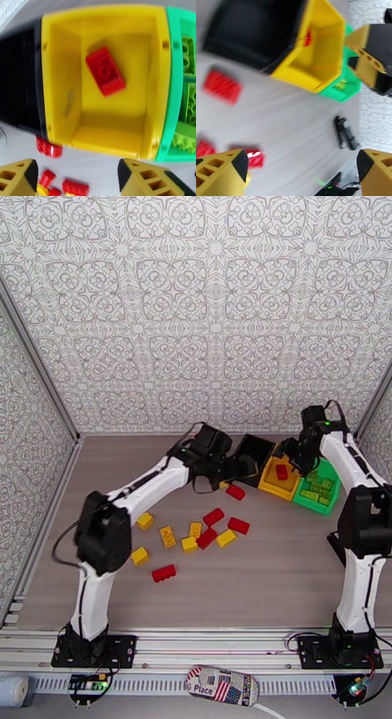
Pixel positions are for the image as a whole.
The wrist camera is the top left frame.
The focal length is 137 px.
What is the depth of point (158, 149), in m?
0.10
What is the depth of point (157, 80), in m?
0.10
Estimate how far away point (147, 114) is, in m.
0.16
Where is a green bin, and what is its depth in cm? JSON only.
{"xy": [175, 96], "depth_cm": 8.7}
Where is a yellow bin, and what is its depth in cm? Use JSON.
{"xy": [58, 80], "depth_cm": 14.4}
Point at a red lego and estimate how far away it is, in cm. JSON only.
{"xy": [106, 71], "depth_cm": 16.5}
